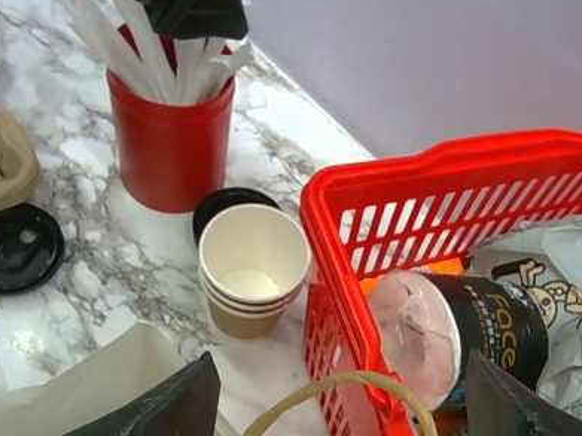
How far apart are the jaw tips and the red straw cup (m)? A rough figure will do. Answer in a sentence.
=> The red straw cup sits 0.42 m from the gripper's fingertips.
